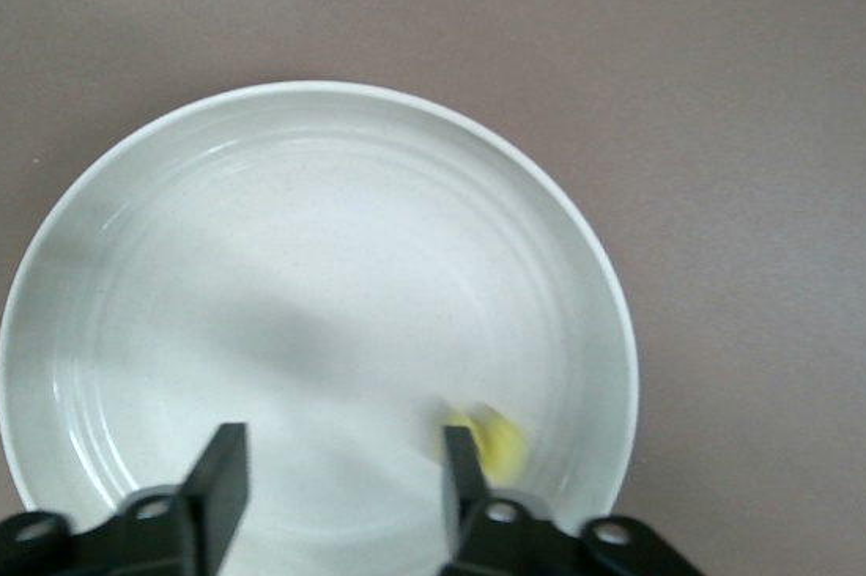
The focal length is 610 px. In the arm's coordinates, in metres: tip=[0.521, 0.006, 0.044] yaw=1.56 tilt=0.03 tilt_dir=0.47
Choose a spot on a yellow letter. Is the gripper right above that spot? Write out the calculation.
Yellow letter: pixel (493, 446)
Spot straight below the gripper: (353, 392)
Gap right in the picture: about 0.048 m
Gap up in the picture: about -0.019 m
Picture right, in the arm's axes = (cos(yaw), sin(yaw)) = (cos(1.56), sin(1.56)) = (0.011, 1.000)
Picture up, in the arm's axes = (-sin(yaw), cos(yaw)) = (-1.000, 0.011)
Move = gap right * picture right + gap up * picture up = 0.048 * (0.011, 1.000) + (-0.019) * (-1.000, 0.011) = (0.020, 0.048) m
New position = tip + move = (0.521, 0.006) + (0.020, 0.048) = (0.541, 0.054) m
Distance to move = sqrt(0.020^2 + 0.048^2) = 0.052 m
Lined up (within 0.02 m)? 0.052 >= 0.02, so no
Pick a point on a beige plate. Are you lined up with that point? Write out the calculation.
Beige plate: pixel (197, 173)
Spot straight below the gripper: (353, 392)
Gap right in the picture: about -0.048 m
Gap up in the picture: about 0.075 m
Picture right, in the arm's axes = (cos(yaw), sin(yaw)) = (cos(1.56), sin(1.56)) = (0.011, 1.000)
Picture up, in the arm's axes = (-sin(yaw), cos(yaw)) = (-1.000, 0.011)
Move = gap right * picture right + gap up * picture up = -0.048 * (0.011, 1.000) + 0.075 * (-1.000, 0.011) = (-0.076, -0.047) m
New position = tip + move = (0.521, 0.006) + (-0.076, -0.047) = (0.445, -0.041) m
Distance to move = sqrt((-0.076)^2 + (-0.047)^2) = 0.089 m
Lined up (within 0.02 m)? 0.089 >= 0.02, so no
